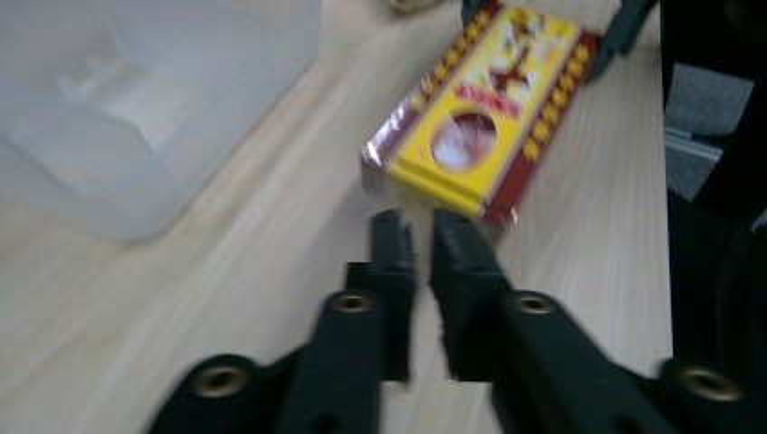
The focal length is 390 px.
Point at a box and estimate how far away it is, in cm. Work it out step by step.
Location: (454, 152)
Edges: (421, 82), (548, 143)
Size in the image = √((548 − 421)² + (143 − 82)²) = 141 px
Real size ≈ 5.6 cm
Distance = focal length × real size / size in the image = 390 × 5.6 / 141 = 15.5 cm
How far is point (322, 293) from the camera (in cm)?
19.6
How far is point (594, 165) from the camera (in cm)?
26.0
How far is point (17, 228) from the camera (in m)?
0.208
